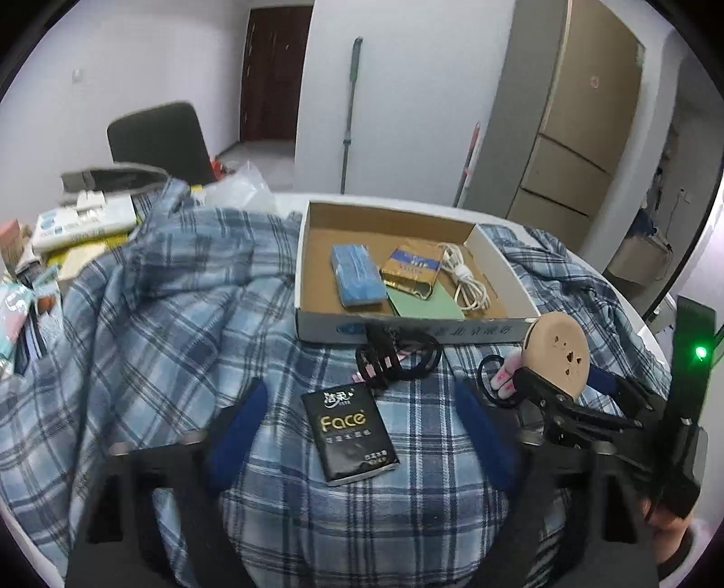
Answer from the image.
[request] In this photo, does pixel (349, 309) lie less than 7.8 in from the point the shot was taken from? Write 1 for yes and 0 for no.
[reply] 0
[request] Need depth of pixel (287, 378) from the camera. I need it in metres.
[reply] About 0.188 m.
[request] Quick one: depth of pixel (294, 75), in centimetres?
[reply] About 260.9 cm.
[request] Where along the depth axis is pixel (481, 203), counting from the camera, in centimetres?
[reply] About 123.7 cm.
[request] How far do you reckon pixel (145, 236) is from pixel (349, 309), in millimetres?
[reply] About 209 mm.
